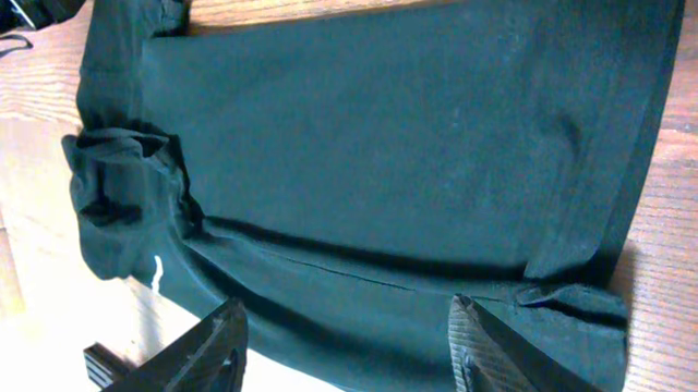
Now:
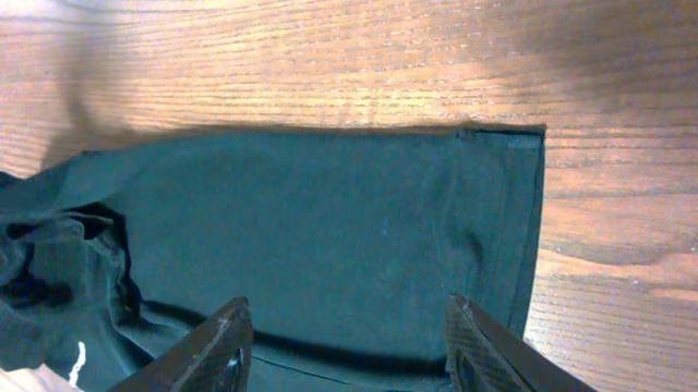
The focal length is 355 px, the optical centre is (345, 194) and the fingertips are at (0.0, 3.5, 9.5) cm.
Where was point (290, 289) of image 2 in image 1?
[349, 195]
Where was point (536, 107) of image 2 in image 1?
out of view
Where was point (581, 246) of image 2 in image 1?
out of view
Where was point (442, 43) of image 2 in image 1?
out of view
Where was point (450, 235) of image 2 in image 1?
[539, 121]
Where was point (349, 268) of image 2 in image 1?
[413, 169]
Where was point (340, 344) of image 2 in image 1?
[403, 250]
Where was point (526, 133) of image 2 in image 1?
out of view
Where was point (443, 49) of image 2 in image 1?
out of view
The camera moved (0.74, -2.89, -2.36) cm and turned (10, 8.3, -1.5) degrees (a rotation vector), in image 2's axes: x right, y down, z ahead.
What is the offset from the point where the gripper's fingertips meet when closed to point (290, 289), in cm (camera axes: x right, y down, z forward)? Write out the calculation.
Same point in image 1: (349, 195)
Lens distortion: small
Corrected for the turn = (349, 195) rotated by (-10, -8.3, 1.5) degrees = (296, 257)
Disparity in y = 257 - 289 = -32 px
Pixels from centre = 257 - 194 = 63 px
Depth = (focal length * move down - pixels from centre * move ahead) / disparity = (355 * (-2.89) - 63 * (-2.36)) / (-32) = (-1025.95 - (-148.68)) / (-32) = -877.27 / (-32) = 27.4 cm
Right of the camera = (x - centre x) * depth / focal length = (290 - 345) * 27.4 / 355 = -4.2 cm
Down from the camera = (y - centre y) * depth / focal length = (289 - 194) * 27.4 / 355 = 7.3 cm
Offset = (right, down, depth) - fingertips = (-4.2, 7.3, 27.4) - (0.0, 3.5, 9.5) = (-4.2, 3.8, 17.9) cm
Is that point where the fingertips would close? no
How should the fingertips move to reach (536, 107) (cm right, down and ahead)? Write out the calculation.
Same point in image 1: out of view, so can't triangulate
Depth ≈ 20.9 cm
Right of the camera = (x - centre x) * depth / focal length = (536 - 345) * 20.9 / 355 = 11.2 cm
Down from the camera = (y - centre y) * depth / focal length = (107 - 194) * 20.9 / 355 = -5.1 cm
Offset = (right, down, depth) - fingertips = (11.2, -5.1, 20.9) - (0.0, 3.5, 9.5) = (11.2, -8.6, 11.4) cm
Is that point where the fingertips would close? no
